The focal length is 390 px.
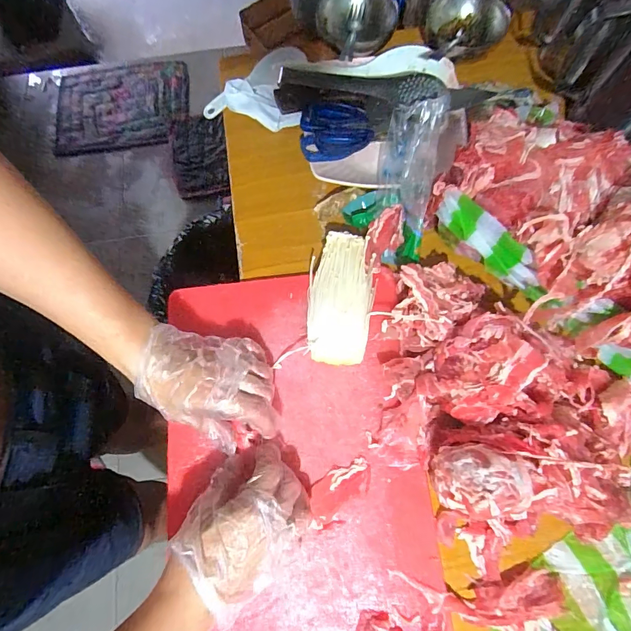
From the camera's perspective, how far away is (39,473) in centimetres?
40.4

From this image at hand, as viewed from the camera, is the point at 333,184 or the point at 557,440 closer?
the point at 557,440

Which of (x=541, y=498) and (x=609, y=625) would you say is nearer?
(x=541, y=498)

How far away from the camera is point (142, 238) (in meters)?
1.355

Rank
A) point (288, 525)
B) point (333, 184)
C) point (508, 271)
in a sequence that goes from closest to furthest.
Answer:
point (288, 525) < point (508, 271) < point (333, 184)

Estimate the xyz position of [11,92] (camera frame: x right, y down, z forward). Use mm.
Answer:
(-1162, -851, 1477)

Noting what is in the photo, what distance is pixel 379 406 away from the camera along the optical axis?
1.396ft

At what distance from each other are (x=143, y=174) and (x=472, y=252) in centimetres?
131.0

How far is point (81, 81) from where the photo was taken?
1488mm

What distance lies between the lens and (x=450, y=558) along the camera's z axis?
1.291 feet

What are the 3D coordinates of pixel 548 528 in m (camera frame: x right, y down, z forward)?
(0.237, 0.217, 0.393)

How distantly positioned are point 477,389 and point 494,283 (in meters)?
0.164

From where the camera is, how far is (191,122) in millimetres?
1413

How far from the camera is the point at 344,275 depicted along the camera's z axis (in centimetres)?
43.6

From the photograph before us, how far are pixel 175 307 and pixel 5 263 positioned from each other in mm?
190

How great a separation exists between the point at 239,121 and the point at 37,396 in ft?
1.409

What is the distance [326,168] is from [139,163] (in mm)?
1170

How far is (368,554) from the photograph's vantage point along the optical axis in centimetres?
38.7

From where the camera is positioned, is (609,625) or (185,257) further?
(185,257)

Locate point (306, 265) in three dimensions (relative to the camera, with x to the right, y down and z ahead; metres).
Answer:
(-0.011, -0.064, 0.488)

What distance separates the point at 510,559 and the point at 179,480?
350 mm

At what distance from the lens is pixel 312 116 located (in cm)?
51.6

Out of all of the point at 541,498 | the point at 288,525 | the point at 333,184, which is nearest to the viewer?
the point at 541,498
